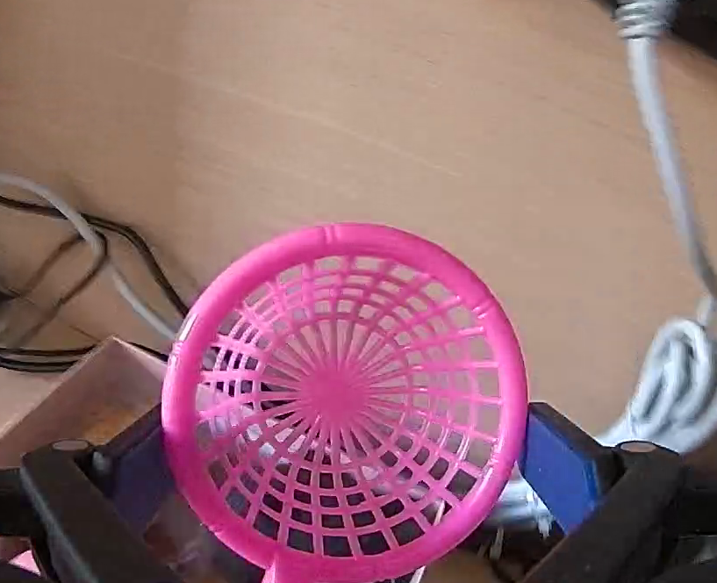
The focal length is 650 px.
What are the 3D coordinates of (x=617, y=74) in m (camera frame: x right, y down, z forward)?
(0.112, -0.093, 0.259)

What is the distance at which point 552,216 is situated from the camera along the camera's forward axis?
29.5 centimetres

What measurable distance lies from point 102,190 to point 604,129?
0.888 ft

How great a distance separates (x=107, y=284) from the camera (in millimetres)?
380

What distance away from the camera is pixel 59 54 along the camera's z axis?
1.090 feet

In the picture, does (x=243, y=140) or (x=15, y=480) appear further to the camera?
(x=243, y=140)

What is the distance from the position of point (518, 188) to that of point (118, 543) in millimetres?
258

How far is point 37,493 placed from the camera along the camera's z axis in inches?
3.12

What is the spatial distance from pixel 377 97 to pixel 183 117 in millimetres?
105

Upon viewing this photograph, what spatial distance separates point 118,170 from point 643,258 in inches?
11.03

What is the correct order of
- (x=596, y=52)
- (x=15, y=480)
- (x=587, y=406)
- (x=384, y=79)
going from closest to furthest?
(x=15, y=480)
(x=596, y=52)
(x=384, y=79)
(x=587, y=406)

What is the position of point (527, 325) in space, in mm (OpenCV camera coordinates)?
(84, 17, 321)

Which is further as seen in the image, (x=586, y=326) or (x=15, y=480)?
(x=586, y=326)

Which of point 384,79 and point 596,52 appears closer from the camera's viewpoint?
point 596,52

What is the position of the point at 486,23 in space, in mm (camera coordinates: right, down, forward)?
(56, -116, 268)

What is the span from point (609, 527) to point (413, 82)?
0.813 ft

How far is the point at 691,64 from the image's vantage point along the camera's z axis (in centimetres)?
24.7

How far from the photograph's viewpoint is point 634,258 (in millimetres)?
291

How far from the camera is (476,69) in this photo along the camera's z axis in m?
0.278

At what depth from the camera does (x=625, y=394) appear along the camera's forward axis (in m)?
0.319

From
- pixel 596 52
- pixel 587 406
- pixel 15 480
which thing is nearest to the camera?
pixel 15 480

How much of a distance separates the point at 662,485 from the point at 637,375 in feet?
0.817

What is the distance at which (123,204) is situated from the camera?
35.9 centimetres
